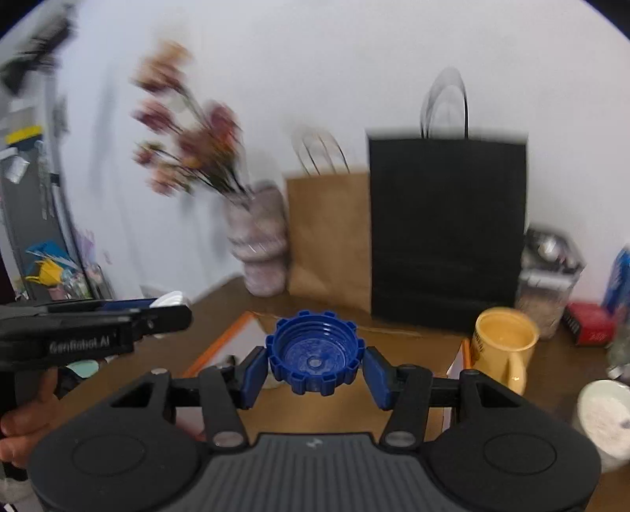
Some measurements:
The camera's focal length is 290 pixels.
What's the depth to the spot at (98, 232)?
1315 mm
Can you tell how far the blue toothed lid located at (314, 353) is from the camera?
150 mm
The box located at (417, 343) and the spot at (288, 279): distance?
382 mm
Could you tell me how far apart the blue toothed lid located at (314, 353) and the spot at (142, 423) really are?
103 mm
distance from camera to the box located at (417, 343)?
373 mm
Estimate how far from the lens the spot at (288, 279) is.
685 mm
